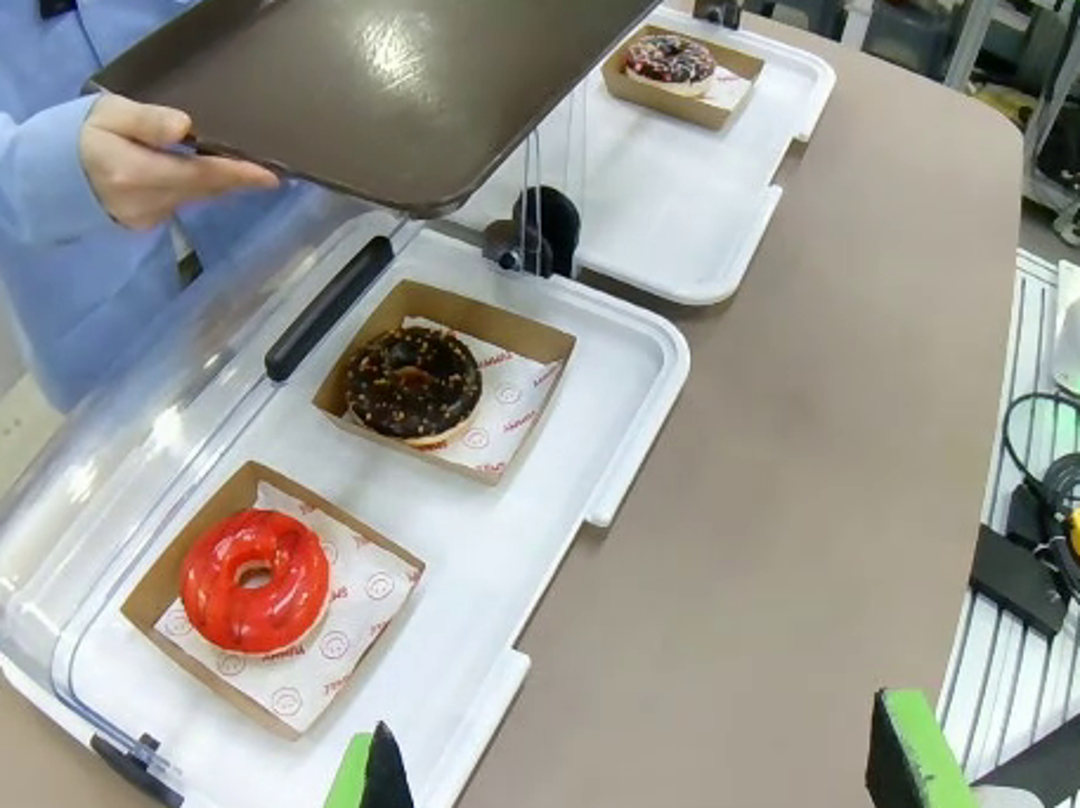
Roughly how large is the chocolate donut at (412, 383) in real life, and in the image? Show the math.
Actual span ≈ 9.1 cm
Edge pixels: (346, 385), (480, 385)
Span in the image = 480 - 346 = 134 px
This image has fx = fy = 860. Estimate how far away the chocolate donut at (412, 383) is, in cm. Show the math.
Distance from the camera = focal length × actual span / span in the image = 860 × 9.1 / 134 = 58.4 cm
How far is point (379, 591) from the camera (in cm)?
51.1
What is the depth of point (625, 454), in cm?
55.9
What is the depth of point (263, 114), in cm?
45.4
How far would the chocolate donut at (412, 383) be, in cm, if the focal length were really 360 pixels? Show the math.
Distance from the camera = focal length × actual span / span in the image = 360 × 9.1 / 134 = 24.4 cm
